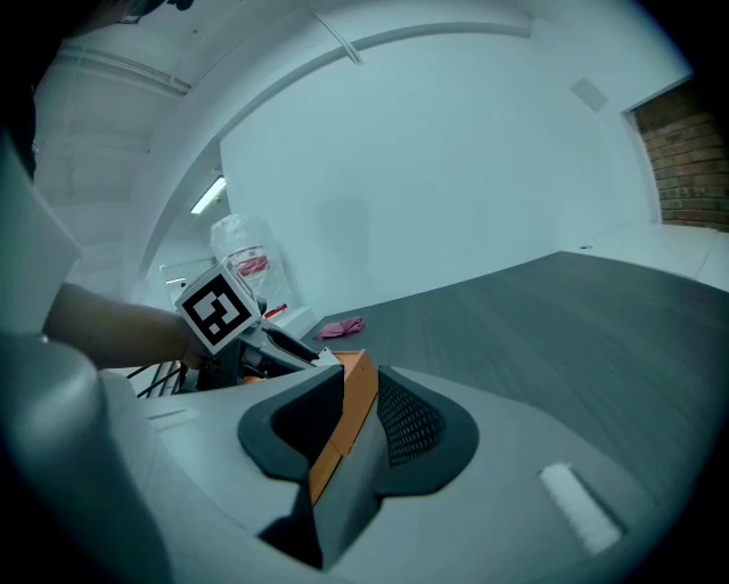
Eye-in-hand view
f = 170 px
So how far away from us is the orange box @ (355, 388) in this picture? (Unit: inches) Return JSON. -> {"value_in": 8.4}
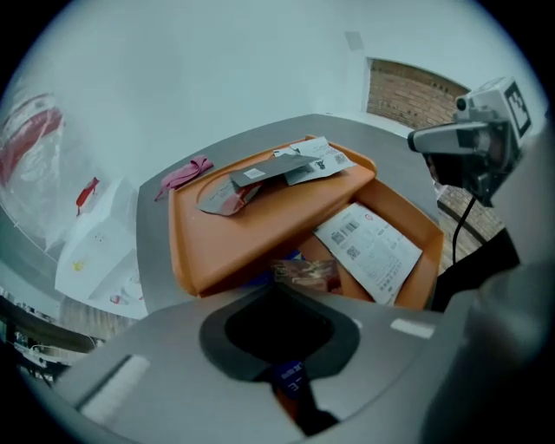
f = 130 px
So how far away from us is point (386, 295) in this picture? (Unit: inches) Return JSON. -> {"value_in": 4.0}
